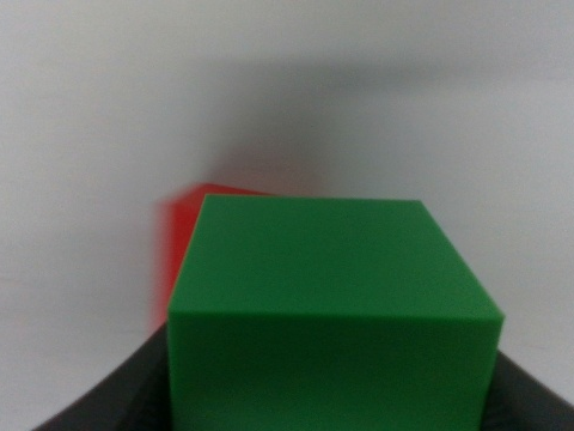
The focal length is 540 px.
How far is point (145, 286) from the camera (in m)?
0.219
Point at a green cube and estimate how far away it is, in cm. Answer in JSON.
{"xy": [331, 313], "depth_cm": 8.3}
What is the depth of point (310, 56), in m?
0.202
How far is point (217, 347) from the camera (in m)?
0.084
